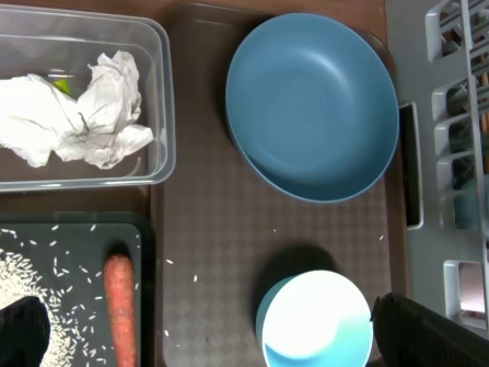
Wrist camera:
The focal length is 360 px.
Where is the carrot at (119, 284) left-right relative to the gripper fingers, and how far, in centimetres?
The left/right displacement of the carrot at (119, 284) relative to the tool tip is 7.9 centimetres left.
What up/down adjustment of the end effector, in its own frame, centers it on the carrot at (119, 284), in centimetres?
The gripper's vertical error to the carrot at (119, 284), expressed in its own frame, is 14.7 centimetres down.
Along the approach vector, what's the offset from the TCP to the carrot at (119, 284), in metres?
Counting only the direction the gripper points, the carrot at (119, 284) is ahead of the jaw tips by 0.179 metres.
